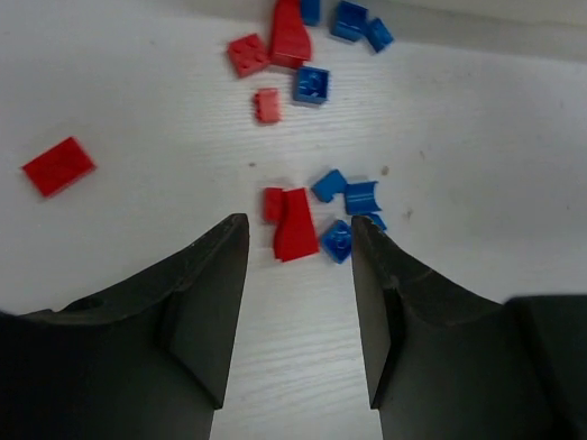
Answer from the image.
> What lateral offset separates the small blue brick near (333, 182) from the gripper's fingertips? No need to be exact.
Right by 1 centimetre.
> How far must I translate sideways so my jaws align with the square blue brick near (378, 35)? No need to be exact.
Right by 4 centimetres.
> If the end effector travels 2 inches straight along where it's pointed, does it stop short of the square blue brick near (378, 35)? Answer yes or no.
Yes.
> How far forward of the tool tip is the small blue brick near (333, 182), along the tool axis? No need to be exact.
5 centimetres.
